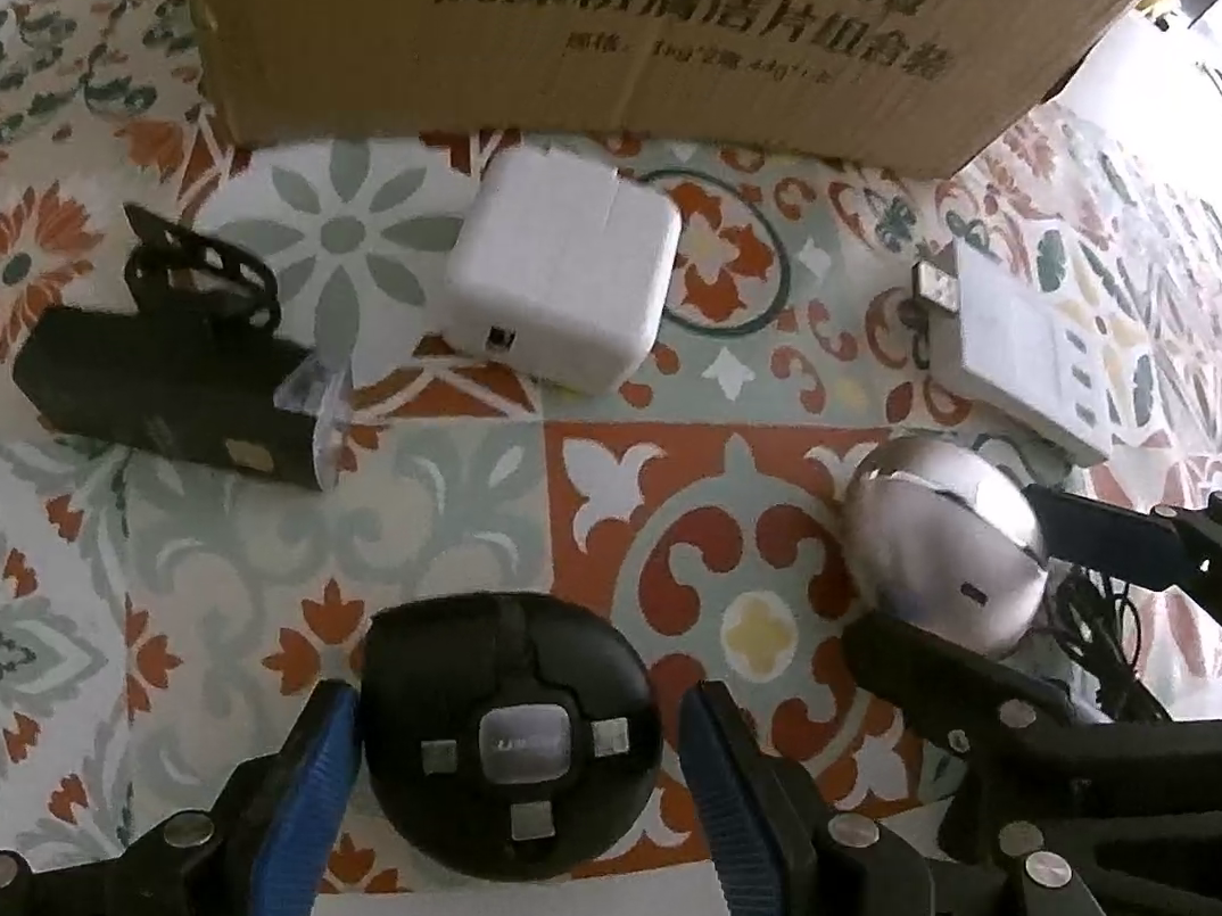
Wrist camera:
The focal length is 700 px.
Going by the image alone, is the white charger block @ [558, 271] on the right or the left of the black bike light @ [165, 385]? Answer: right
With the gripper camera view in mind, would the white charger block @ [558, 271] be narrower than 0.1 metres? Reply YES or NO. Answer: YES
